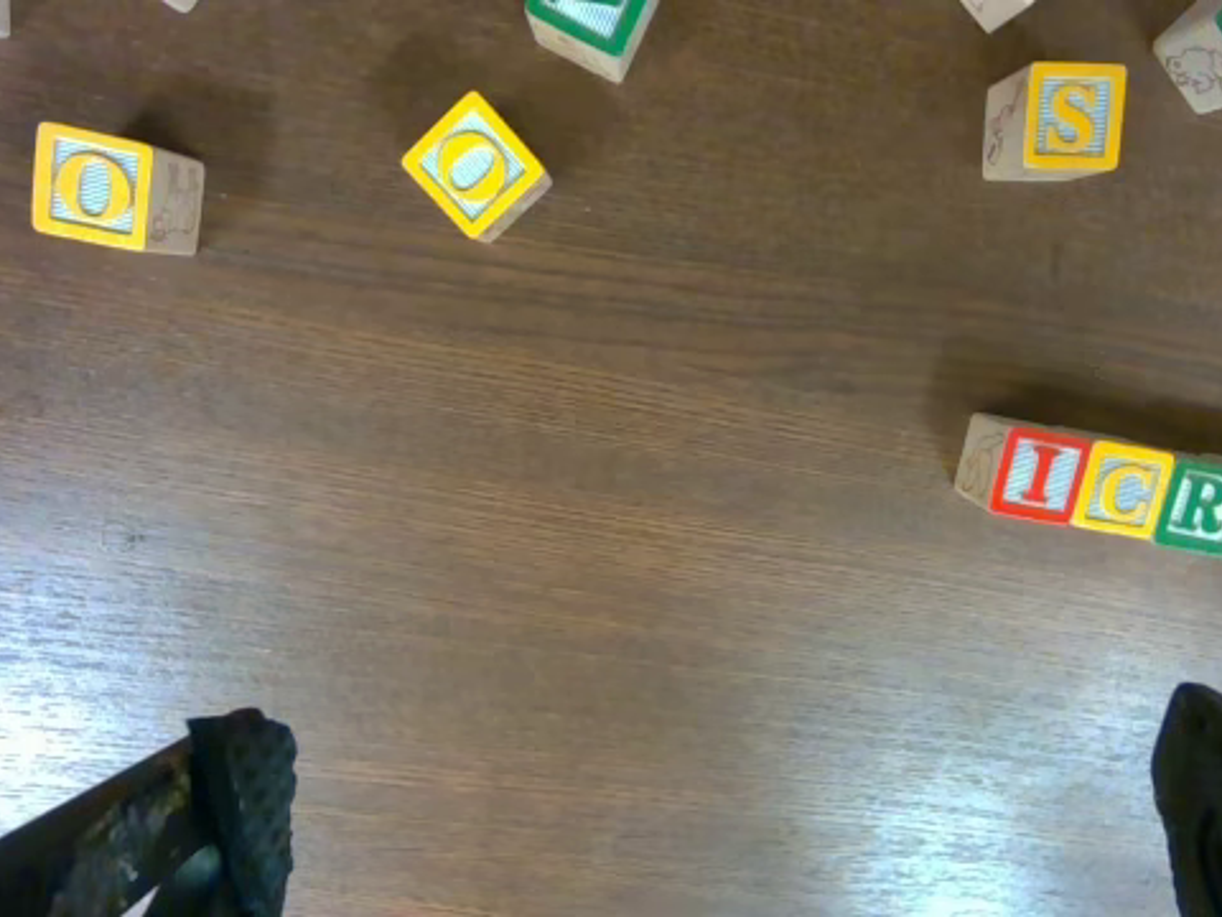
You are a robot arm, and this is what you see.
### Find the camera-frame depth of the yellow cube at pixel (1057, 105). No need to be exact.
25 cm

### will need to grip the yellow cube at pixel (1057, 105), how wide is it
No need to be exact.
4 cm

